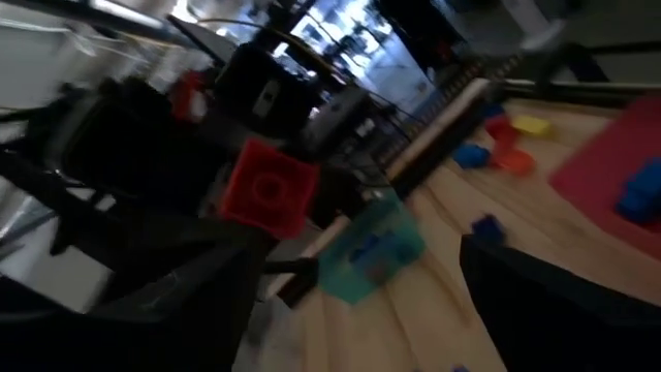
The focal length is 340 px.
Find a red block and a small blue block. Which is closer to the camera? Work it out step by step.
Red block: pixel (270, 191), depth ≈ 13.3 cm
Small blue block: pixel (471, 155), depth ≈ 54.7 cm
Compare the depths: 13.3 < 54.7
Closer: red block
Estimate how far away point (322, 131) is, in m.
1.070
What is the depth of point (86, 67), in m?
3.616
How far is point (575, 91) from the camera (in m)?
0.474
